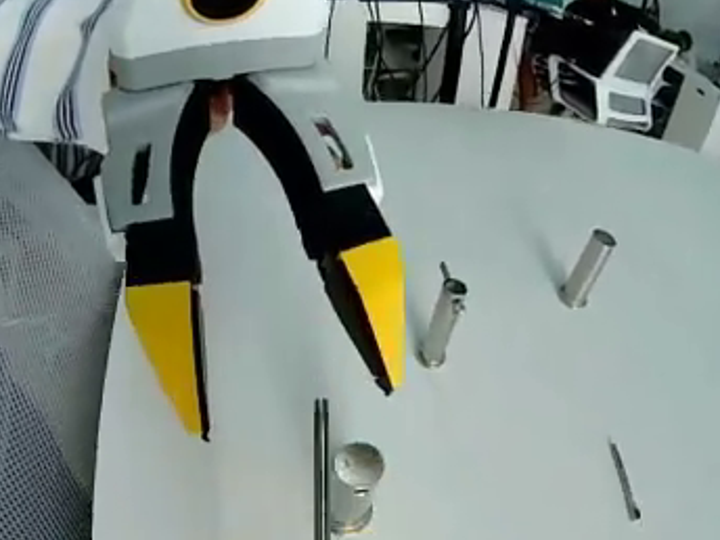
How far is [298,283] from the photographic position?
31.0cm

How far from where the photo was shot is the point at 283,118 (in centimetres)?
15.3

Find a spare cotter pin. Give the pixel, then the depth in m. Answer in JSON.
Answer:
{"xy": [622, 482], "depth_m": 0.214}

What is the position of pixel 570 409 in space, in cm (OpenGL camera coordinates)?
(13.7, -8.1, -25.1)

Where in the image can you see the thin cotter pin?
(319, 459)

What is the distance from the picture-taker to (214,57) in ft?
0.457

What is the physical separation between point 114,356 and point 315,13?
0.759 feet

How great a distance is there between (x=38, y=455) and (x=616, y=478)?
1.156 ft

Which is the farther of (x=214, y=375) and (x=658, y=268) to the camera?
(x=658, y=268)

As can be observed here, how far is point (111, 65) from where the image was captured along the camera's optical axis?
0.130 metres

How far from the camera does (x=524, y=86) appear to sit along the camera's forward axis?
215.9 cm

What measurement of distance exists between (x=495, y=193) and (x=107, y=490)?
41.2cm

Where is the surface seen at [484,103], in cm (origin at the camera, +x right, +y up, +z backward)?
(60.5, 81.1, -197.5)

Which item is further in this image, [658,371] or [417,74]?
[417,74]

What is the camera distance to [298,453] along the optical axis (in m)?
0.216

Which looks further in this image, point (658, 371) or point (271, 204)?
point (271, 204)

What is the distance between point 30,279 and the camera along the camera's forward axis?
0.795 ft

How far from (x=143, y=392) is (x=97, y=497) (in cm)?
7.0

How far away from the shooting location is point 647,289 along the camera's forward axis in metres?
0.355
